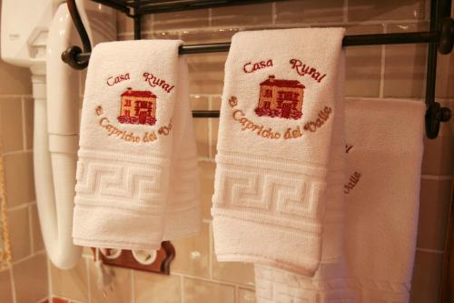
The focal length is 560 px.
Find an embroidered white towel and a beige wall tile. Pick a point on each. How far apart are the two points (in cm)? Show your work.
Embroidered white towel: at (277, 146), depth ≈ 63.7 cm
Beige wall tile: at (405, 65), depth ≈ 79.1 cm
Offset in the image plane ≈ 22.8 cm
Depth offset = 79.1 - 63.7 = 15.4 cm
Total distance = √(offset in the image plane² + depth offset²) = √(22.8² + 15.4²) = 27.5 cm
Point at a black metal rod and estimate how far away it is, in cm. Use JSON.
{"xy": [347, 43], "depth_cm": 63.8}
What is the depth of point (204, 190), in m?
0.927
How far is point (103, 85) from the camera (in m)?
0.719
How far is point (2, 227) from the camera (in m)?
0.968
